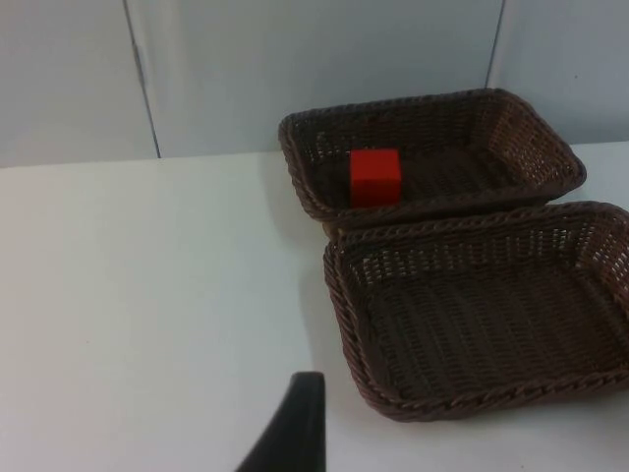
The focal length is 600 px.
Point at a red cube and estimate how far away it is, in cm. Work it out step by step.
Position in the image: (373, 176)
Endpoints: (350, 179), (400, 177)
Apparent size = sqrt((400 - 350)**2 + (179 - 177)**2) = 50 px
True size ~ 5.0 cm
Distance = focal length * true size / apparent size = 600 * 5.0 / 50 = 60.0 cm
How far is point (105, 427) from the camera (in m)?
0.477
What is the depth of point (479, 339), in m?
0.523
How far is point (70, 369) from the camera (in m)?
0.516
